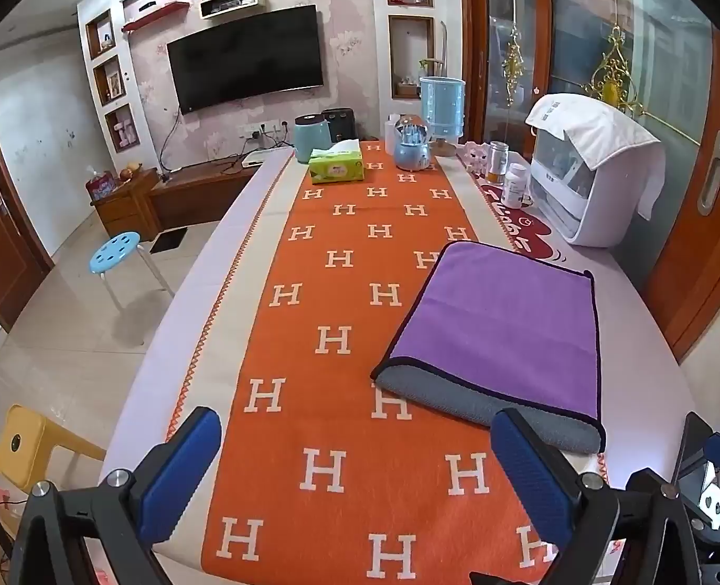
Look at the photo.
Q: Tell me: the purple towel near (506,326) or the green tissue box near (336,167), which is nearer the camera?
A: The purple towel
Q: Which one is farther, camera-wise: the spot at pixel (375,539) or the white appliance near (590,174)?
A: The white appliance near (590,174)
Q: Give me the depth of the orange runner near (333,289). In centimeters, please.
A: 49.1 centimetres
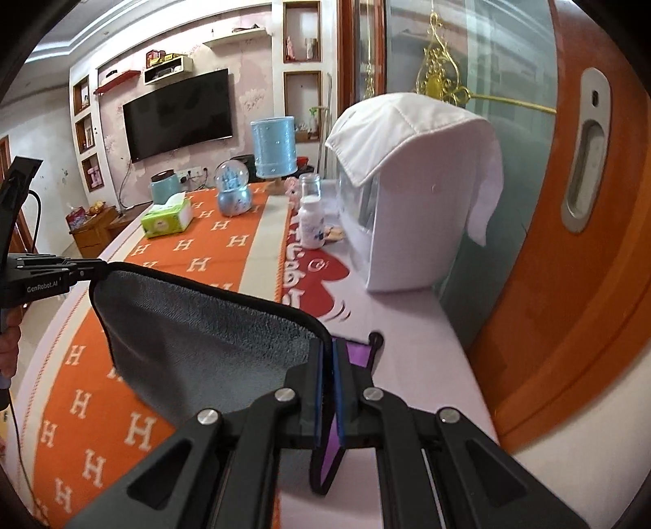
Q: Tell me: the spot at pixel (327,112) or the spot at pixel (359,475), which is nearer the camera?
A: The spot at pixel (359,475)
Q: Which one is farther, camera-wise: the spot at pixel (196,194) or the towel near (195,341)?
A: The spot at pixel (196,194)
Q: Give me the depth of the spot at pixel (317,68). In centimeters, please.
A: 139.7 centimetres
